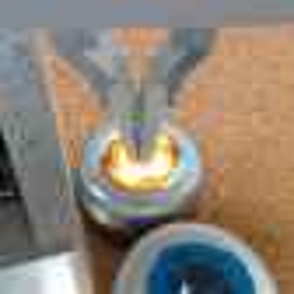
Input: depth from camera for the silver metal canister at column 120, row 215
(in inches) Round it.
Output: 7 in
